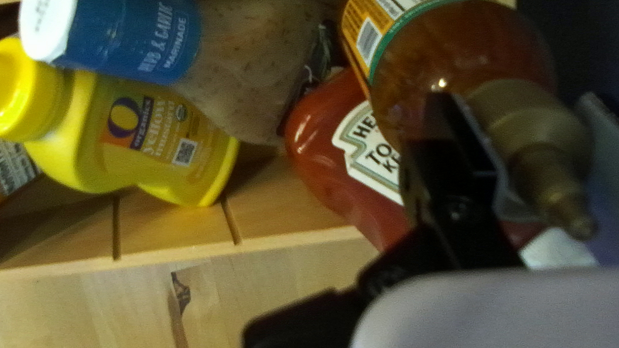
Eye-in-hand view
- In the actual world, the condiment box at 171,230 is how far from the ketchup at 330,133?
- 10.4 cm
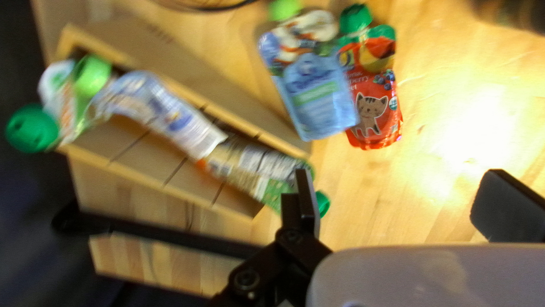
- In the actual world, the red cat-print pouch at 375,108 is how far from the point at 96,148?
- 30.6 cm
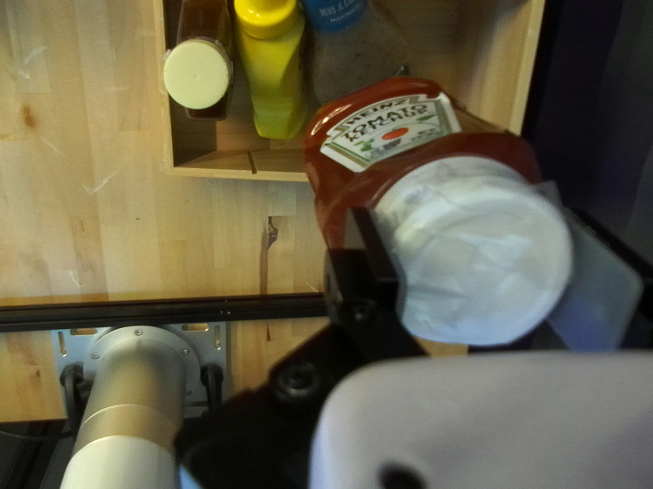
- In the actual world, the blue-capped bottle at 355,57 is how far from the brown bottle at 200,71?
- 15.1 cm
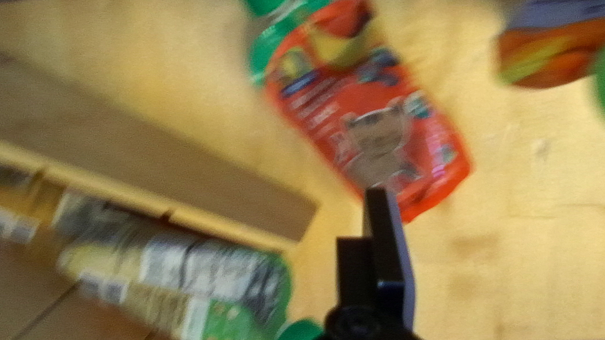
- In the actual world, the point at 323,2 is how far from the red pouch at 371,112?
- 6.1 cm
